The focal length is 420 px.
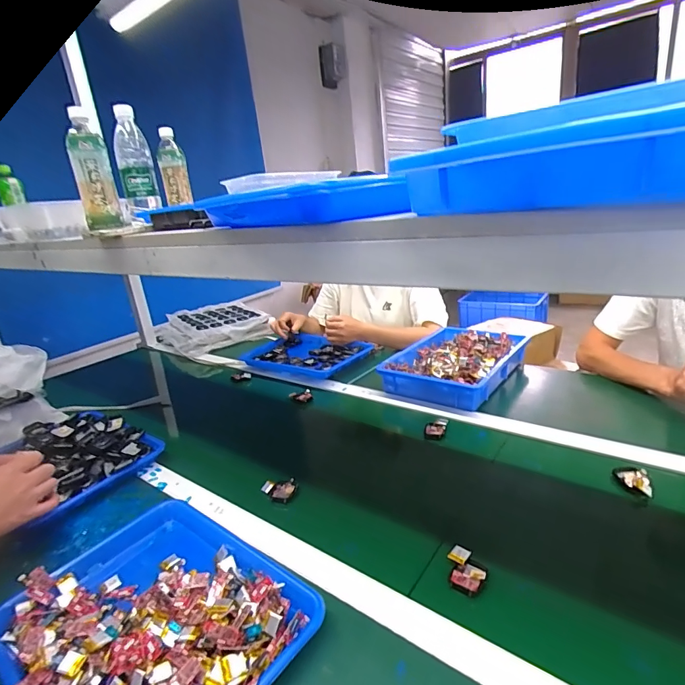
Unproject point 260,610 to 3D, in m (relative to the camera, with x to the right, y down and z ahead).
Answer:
(-0.087, 0.285, 0.447)

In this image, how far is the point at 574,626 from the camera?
18.04 inches

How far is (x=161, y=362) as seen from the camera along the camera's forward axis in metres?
1.470

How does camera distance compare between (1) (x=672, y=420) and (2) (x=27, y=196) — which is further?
(2) (x=27, y=196)

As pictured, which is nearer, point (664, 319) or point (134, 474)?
point (134, 474)

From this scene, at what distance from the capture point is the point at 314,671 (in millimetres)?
401

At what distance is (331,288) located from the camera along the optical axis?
138.0 centimetres

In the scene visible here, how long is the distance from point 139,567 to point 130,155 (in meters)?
0.693

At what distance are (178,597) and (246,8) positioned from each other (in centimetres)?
244.0

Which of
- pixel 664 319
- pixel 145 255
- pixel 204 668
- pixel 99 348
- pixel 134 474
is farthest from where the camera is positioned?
pixel 99 348

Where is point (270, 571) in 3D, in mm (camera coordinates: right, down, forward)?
(-85, 269, 494)

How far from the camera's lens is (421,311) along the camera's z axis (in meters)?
1.209

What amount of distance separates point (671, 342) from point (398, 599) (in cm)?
77.1

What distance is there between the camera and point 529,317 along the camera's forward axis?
258.1cm

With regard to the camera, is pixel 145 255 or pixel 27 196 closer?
pixel 145 255

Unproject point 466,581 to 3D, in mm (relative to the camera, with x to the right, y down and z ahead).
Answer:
(141, 272, 477)

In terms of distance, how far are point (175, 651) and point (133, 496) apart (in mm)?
335

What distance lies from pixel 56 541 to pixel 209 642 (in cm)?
33.9

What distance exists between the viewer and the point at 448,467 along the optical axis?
1.223m

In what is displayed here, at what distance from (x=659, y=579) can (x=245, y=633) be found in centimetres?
88.8

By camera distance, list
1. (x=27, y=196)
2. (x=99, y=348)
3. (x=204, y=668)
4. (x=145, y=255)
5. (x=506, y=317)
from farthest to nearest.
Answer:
(x=506, y=317)
(x=99, y=348)
(x=27, y=196)
(x=145, y=255)
(x=204, y=668)

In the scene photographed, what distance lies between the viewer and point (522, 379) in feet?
3.338

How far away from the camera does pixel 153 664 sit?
1.351ft
